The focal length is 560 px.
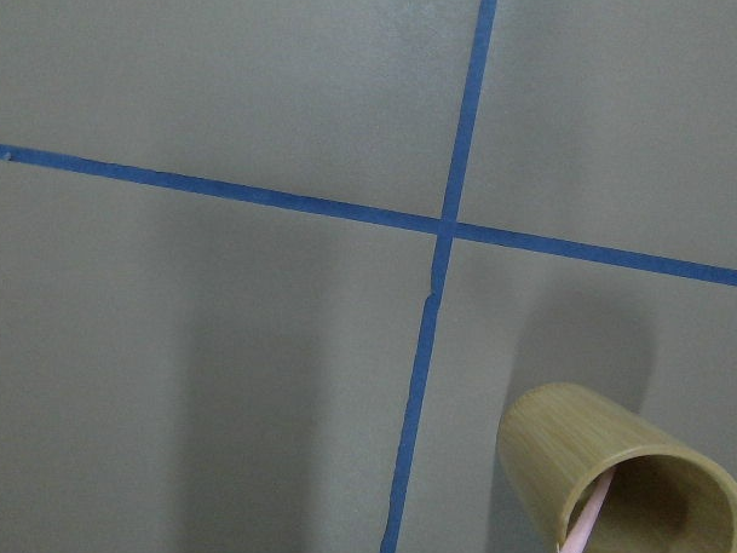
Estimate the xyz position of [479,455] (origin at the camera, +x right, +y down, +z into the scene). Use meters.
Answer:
(0.071, 0.114, 0.354)

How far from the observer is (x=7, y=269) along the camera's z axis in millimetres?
351

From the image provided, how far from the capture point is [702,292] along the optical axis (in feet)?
1.133

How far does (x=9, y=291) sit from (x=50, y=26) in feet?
0.545

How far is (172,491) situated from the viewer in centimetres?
35.8

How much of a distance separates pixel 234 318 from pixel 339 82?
0.160m

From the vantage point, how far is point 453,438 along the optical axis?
35.3 centimetres

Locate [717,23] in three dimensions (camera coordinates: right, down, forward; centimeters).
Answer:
(21.1, -15.3, 33.6)

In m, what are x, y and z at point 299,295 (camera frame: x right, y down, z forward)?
(-0.043, 0.012, 0.350)

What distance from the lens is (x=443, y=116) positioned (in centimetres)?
34.1

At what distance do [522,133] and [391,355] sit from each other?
0.521ft

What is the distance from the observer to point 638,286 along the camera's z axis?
34.6 centimetres

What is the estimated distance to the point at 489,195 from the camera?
0.344 metres

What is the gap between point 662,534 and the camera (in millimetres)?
272

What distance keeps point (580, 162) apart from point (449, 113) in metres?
0.086

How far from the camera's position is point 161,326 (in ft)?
1.156

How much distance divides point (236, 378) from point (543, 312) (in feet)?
0.648

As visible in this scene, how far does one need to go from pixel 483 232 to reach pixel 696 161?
137 mm
